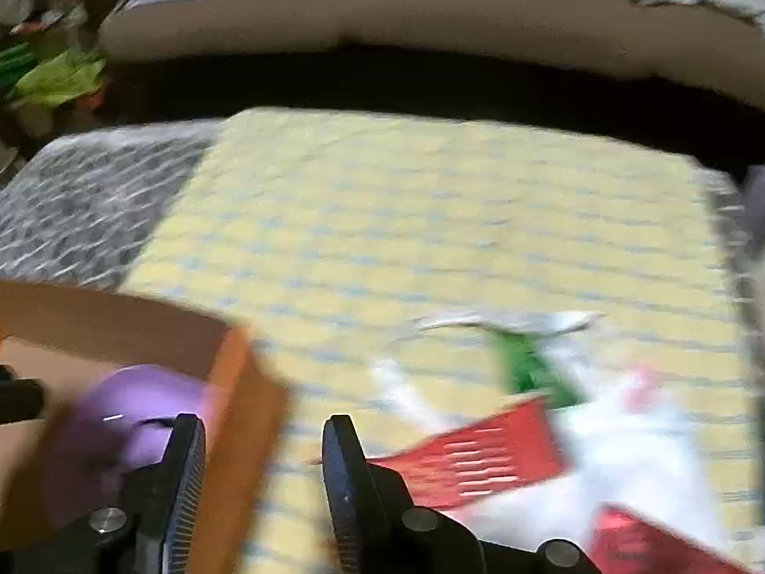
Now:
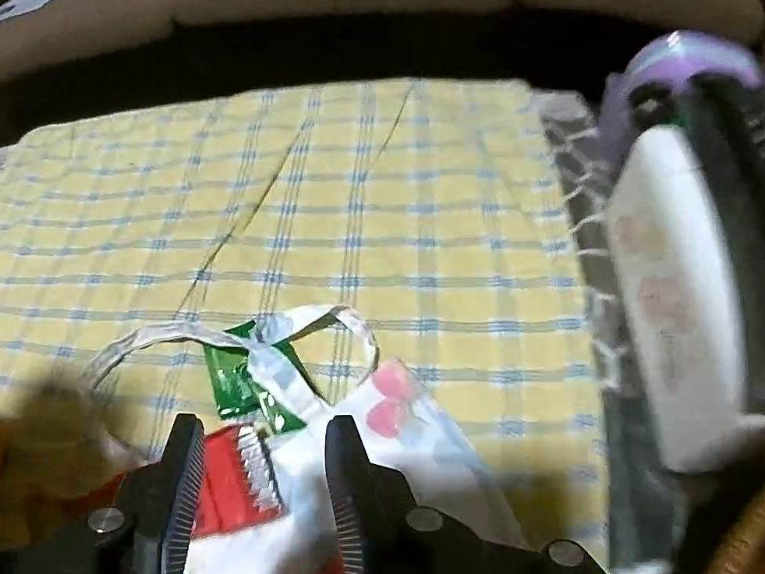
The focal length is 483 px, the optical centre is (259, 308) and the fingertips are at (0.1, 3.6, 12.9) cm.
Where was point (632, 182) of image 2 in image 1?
out of view
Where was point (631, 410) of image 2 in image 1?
out of view
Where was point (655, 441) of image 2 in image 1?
out of view
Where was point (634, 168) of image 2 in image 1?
out of view
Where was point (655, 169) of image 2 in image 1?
out of view
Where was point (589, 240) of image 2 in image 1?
[743, 291]
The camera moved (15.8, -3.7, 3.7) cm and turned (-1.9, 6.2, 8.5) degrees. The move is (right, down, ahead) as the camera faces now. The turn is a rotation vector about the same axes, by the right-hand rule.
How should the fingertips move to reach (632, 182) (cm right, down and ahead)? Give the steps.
Same point in image 1: out of view, so can't triangulate
Depth ≈ 19.7 cm
Right of the camera ≈ 20.2 cm
Down from the camera ≈ -6.8 cm
From the fingertips = (right, down, depth) - fingertips = (20.2, -6.8, 19.7) - (0.1, 3.6, 12.9) = (20.1, -10.4, 6.8) cm
If I closed now, would that point be between the fingertips? no
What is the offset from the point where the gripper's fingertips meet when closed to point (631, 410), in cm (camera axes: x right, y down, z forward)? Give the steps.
Same point in image 1: out of view, so can't triangulate
Depth ≈ 19.3 cm
Right of the camera ≈ 19.4 cm
Down from the camera ≈ 5.4 cm
From the fingertips = (right, down, depth) - fingertips = (19.4, 5.4, 19.3) - (0.1, 3.6, 12.9) = (19.3, 1.8, 6.4) cm
If I closed now, would that point be between the fingertips? no
